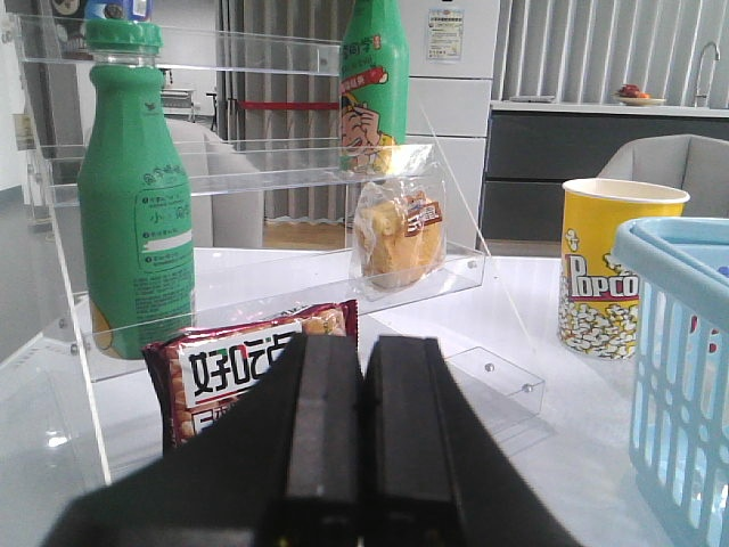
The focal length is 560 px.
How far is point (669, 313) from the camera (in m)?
0.345
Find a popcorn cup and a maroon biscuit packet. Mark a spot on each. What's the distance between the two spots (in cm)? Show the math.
Popcorn cup: pixel (598, 291), depth ≈ 57.9 cm
Maroon biscuit packet: pixel (201, 369), depth ≈ 32.8 cm
Gap in the image plane ≈ 33.8 cm
Depth gap = 57.9 − 32.8 = 25.1 cm
Distance = √(gap in the image plane² + depth gap²) = √(33.8² + 25.1²) = 42.1 cm
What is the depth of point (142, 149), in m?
0.332
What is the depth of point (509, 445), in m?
0.452
